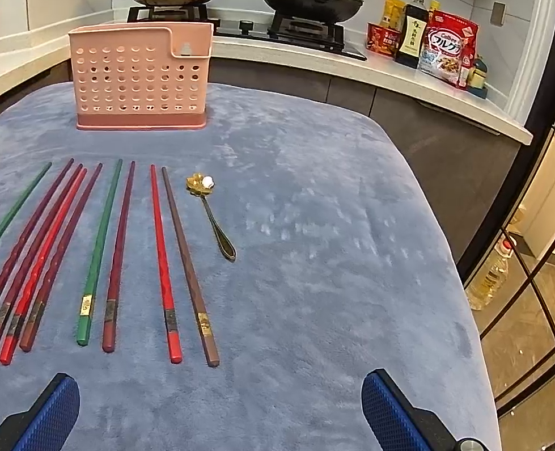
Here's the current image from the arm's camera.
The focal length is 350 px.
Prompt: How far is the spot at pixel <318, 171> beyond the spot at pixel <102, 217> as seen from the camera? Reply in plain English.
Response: That's about 14.2 cm.

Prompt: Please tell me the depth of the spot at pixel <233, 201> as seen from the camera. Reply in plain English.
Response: 34.9 cm from the camera.

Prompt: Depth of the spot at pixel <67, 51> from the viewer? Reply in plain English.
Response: Depth: 72.2 cm.

